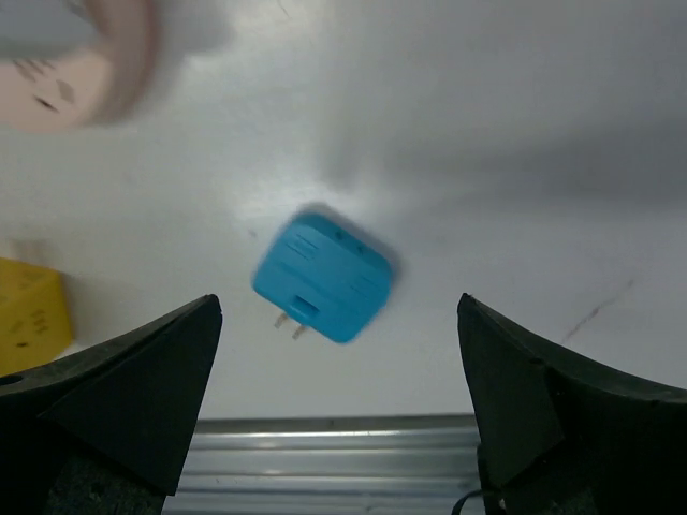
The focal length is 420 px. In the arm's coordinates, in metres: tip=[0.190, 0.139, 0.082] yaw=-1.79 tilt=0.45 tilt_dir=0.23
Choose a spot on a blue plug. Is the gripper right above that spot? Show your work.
Blue plug: at (322, 274)
Going straight down, the gripper lands at: (373, 227)
Gap right in the picture ≈ -0.022 m
Gap up in the picture ≈ -0.019 m
Picture right, in the arm's axes = (cos(yaw), sin(yaw)) = (cos(-1.79), sin(-1.79)) = (-0.217, -0.976)
Picture up, in the arm's axes = (-sin(yaw), cos(yaw)) = (0.976, -0.217)
Move = gap right × picture right + gap up × picture up = -0.022 × (-0.217, -0.976) + (-0.019) × (0.976, -0.217) = (-0.014, 0.026) m
Goal = tip + move = (0.190, 0.139) + (-0.014, 0.026) = (0.176, 0.165) m
Length of the move = √((-0.014)² + 0.026²) = 0.030 m
Lined up (within 0.02 m)? 0.030 ≥ 0.02, so no
